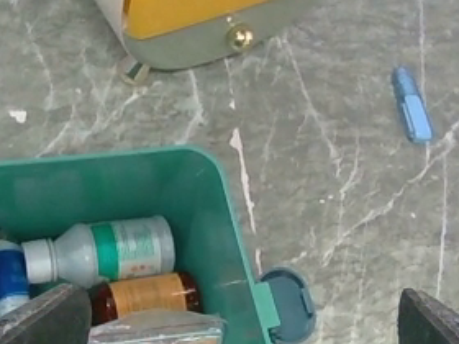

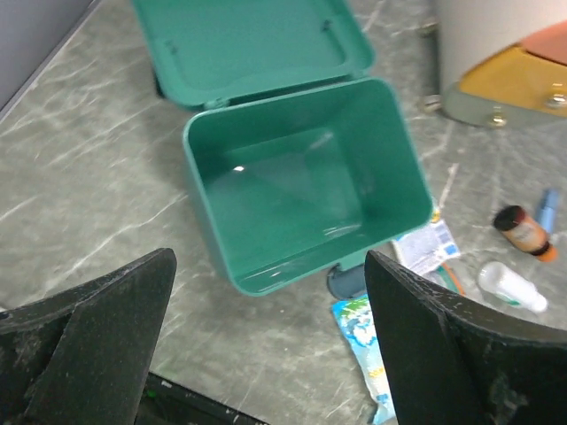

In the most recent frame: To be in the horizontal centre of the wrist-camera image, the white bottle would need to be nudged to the left.
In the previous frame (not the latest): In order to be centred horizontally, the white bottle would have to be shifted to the right.
